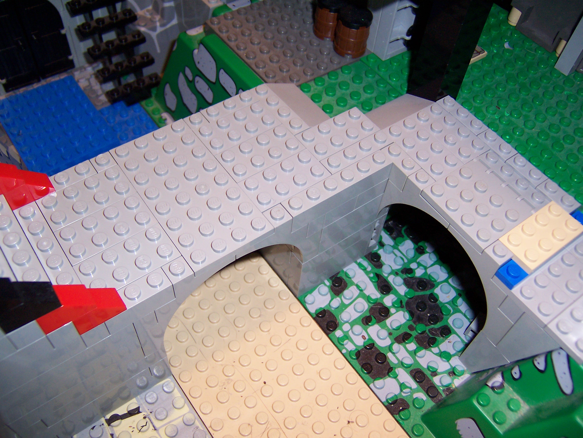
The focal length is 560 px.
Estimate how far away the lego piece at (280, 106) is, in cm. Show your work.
Edge pixels: (254, 88), (302, 129)
Actual size ≈ 2.6 cm
Apparent size = √((302 - 254)² + (129 - 88)²) = 63 px
Distance from the camera = focal length × actual size / apparent size = 560 × 2.6 / 63 = 23.1 cm
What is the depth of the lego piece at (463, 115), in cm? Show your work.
Edge pixels: (442, 98), (482, 131)
Actual size ≈ 2.2 cm
Apparent size = √((482 - 442)² + (131 - 98)²) = 52 px
Distance from the camera = focal length × actual size / apparent size = 560 × 2.2 / 52 = 23.7 cm
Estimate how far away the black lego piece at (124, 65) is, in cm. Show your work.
Edge pixels: (96, 77), (152, 57)
Actual size ≈ 3.3 cm
Apparent size = √((152 - 96)² + (77 - 57)²) = 59 px
Distance from the camera = focal length × actual size / apparent size = 560 × 3.3 / 59 = 31.3 cm
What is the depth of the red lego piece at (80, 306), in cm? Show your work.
Edge pixels: (36, 320), (126, 307)
Actual size ≈ 2.6 cm
Apparent size = √((126 - 36)² + (320 - 307)²) = 91 px
Distance from the camera = focal length × actual size / apparent size = 560 × 2.6 / 91 = 16.0 cm
